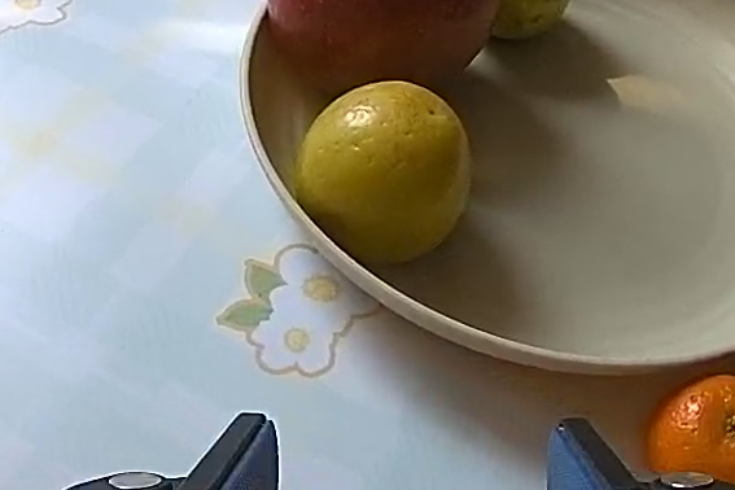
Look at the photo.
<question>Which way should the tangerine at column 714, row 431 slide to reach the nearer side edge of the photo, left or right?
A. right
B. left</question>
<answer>A</answer>
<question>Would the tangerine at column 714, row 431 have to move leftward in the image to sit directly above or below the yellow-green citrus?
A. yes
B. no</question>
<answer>A</answer>
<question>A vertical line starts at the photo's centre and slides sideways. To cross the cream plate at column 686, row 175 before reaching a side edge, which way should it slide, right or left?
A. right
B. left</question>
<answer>A</answer>
